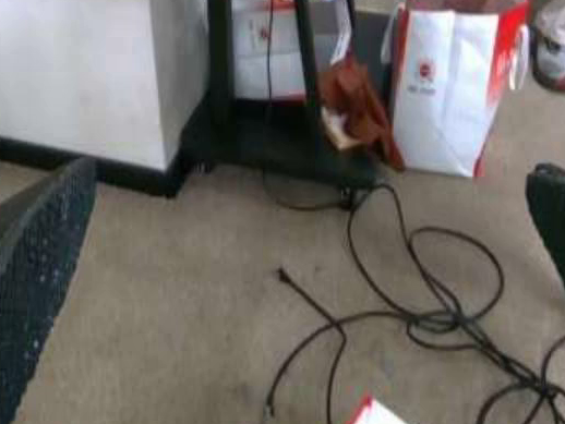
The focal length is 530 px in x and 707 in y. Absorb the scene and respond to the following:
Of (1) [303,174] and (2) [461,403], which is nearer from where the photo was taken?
(2) [461,403]

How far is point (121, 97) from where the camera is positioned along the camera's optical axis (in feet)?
3.37

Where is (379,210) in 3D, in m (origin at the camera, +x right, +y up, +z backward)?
(0.195, 0.003, -1.099)

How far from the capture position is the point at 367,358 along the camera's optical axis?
865mm

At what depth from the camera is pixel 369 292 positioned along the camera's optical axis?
954 millimetres

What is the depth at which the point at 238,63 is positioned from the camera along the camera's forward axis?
1112 mm

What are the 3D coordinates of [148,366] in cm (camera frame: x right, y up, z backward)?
(-21.2, -18.1, -84.6)

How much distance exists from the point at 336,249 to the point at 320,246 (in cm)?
3.1

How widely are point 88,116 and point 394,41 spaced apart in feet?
2.24

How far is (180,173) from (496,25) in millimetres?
687

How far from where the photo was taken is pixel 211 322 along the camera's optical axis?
0.91 metres

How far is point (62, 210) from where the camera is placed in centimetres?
10.1

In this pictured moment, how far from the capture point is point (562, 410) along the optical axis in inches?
31.16

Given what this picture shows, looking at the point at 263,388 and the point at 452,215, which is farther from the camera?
the point at 452,215

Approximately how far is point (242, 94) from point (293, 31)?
16.2cm

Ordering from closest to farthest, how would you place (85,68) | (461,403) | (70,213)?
(70,213) → (461,403) → (85,68)

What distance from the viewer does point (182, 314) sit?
91.4cm

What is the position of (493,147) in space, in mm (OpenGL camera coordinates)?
(500, 117, -1276)

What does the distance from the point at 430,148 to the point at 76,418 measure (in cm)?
80.2

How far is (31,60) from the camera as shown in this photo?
1.04 m

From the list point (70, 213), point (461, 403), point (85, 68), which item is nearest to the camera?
point (70, 213)

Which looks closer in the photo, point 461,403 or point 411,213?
point 461,403

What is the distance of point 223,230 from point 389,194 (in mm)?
358
